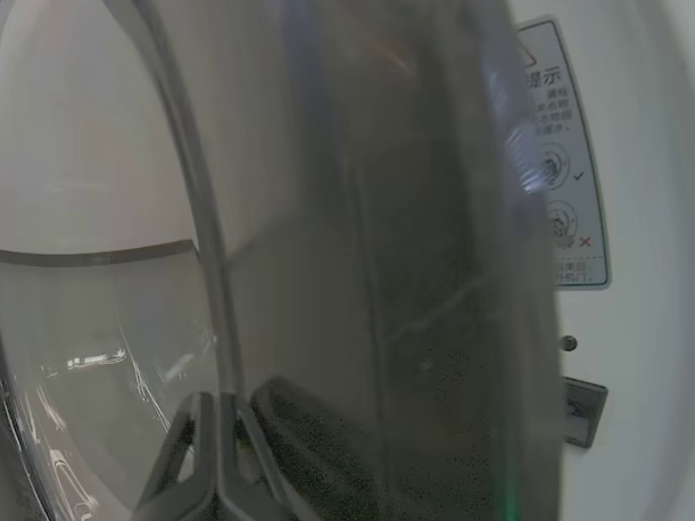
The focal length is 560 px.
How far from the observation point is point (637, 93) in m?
0.168

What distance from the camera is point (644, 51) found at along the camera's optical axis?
164 millimetres

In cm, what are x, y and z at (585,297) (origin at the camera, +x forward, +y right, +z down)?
(18.5, 6.8, 1.2)

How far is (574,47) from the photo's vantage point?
0.571 ft

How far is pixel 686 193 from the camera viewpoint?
0.537ft

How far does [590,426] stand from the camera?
188 mm

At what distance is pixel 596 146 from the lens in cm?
17.7

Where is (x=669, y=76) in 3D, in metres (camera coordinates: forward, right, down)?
(0.161, 0.076, -0.044)

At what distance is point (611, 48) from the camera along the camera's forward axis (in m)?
0.169

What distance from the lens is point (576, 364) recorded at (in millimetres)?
188

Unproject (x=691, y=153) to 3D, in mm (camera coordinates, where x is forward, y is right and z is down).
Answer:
(161, 81, -25)

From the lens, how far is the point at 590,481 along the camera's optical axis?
0.190 metres
